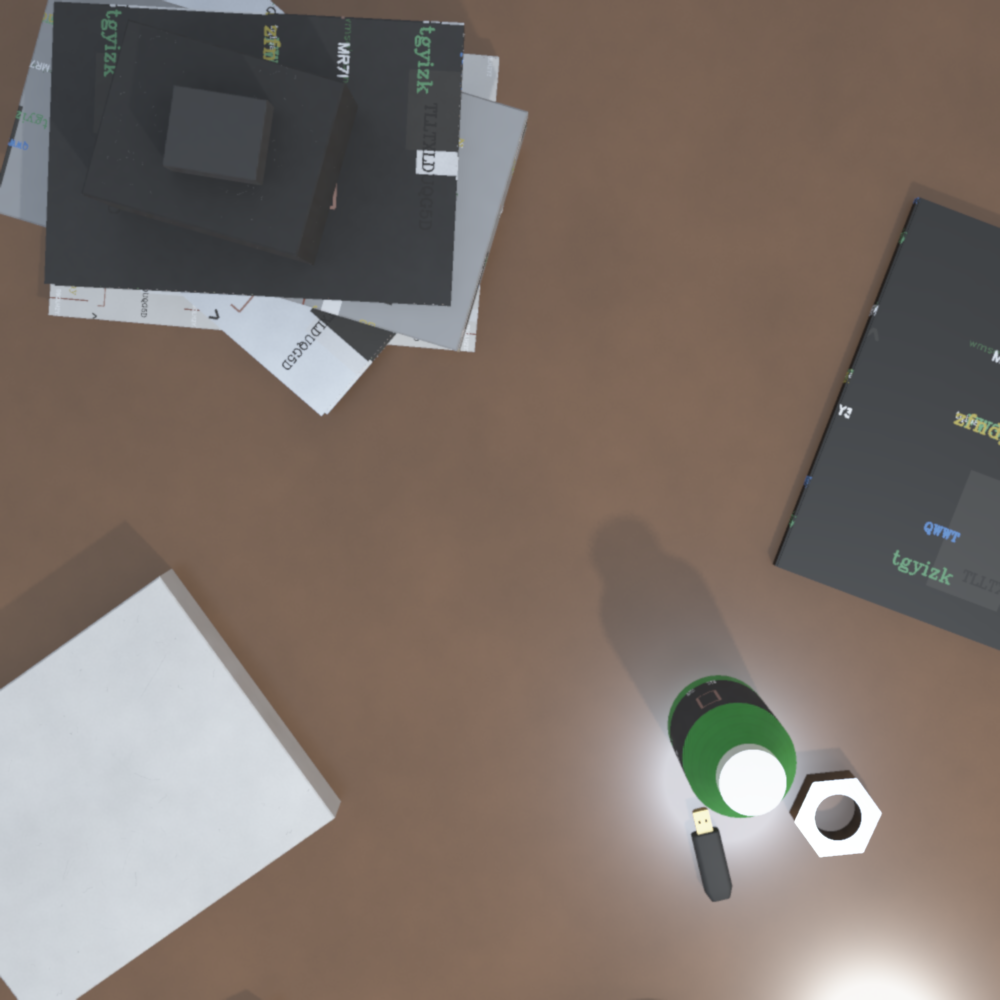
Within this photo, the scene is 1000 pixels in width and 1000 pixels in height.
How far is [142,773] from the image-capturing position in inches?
36.02

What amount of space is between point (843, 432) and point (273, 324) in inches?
11.52

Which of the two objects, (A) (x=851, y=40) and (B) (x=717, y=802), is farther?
(A) (x=851, y=40)

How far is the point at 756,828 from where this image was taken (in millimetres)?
954

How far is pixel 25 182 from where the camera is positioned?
2.713ft

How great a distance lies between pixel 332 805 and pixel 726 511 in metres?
0.252

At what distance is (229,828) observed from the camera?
0.917 meters

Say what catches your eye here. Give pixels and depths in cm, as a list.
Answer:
- bottle (731, 747): 83.4 cm

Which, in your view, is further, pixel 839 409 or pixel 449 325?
pixel 839 409

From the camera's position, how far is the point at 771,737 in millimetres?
844

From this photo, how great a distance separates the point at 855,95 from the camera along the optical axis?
92.6 cm

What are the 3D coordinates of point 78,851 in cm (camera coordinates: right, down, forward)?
(-21.2, 17.7, 91.8)

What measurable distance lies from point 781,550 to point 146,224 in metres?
0.358

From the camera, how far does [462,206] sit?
82.8cm

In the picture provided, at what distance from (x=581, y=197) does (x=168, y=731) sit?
34.1 centimetres

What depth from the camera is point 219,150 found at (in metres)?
0.716

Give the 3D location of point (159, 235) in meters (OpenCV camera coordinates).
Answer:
(-0.151, -0.117, 0.809)

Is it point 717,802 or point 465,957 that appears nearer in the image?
point 717,802
